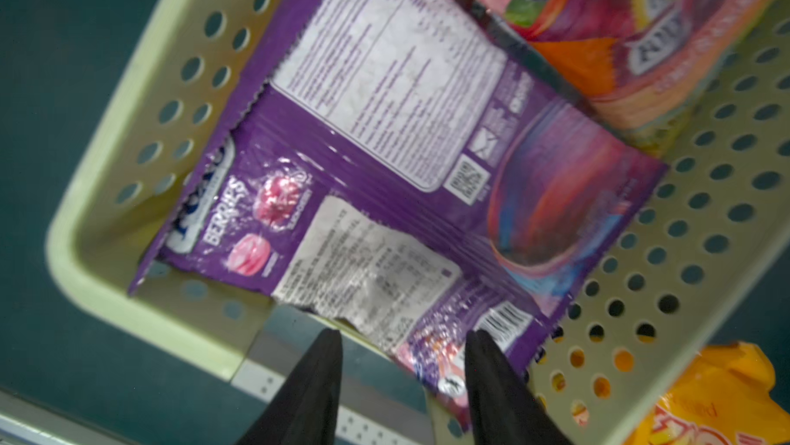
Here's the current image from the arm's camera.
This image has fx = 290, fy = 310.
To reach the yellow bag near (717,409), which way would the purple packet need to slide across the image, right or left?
right
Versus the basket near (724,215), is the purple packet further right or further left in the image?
left
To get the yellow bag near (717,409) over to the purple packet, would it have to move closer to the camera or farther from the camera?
closer
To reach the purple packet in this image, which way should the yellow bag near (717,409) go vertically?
up
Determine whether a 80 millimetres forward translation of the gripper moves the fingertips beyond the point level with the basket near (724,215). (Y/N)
Y
